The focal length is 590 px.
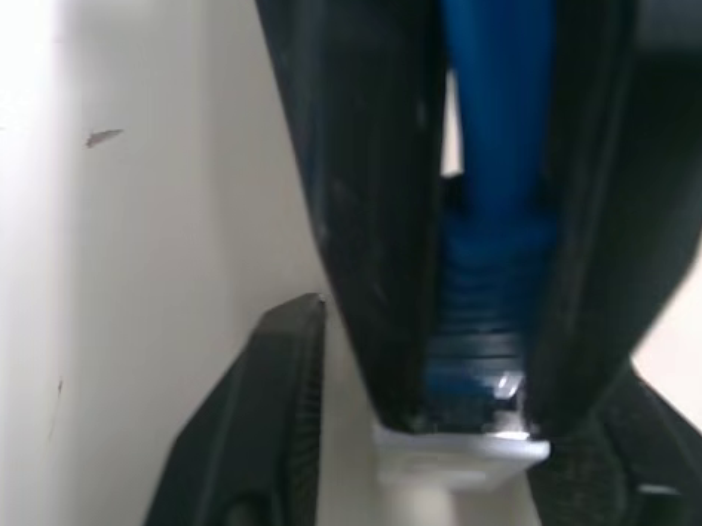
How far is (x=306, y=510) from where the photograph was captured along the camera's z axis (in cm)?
7.8

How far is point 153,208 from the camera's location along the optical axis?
11.5cm

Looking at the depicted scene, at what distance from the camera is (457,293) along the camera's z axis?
0.208ft

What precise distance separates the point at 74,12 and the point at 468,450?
0.408 feet

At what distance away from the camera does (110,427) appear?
0.336 feet

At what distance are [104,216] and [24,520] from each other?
5.5cm

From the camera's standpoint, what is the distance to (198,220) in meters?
0.114

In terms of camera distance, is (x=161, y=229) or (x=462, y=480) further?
(x=161, y=229)

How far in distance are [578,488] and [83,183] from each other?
0.338ft

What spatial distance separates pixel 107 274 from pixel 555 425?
0.084m

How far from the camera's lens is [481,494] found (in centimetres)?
8.8

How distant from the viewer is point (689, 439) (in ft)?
0.218

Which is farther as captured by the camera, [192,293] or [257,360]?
[192,293]

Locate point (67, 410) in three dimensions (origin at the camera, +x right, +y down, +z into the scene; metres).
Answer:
(-0.050, 0.026, 0.103)

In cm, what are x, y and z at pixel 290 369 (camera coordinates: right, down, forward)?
(-0.8, 1.4, 7.7)

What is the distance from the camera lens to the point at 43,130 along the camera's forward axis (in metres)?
0.121

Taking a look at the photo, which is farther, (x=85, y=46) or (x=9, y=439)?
(x=85, y=46)

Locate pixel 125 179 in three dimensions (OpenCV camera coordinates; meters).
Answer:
(-0.045, -0.017, 0.118)

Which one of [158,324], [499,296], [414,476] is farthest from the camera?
[158,324]

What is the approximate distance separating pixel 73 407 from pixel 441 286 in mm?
75

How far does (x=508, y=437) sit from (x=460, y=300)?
0.020 meters

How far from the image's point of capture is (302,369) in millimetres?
77

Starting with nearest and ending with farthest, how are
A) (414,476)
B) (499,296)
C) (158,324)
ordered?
(499,296) → (414,476) → (158,324)
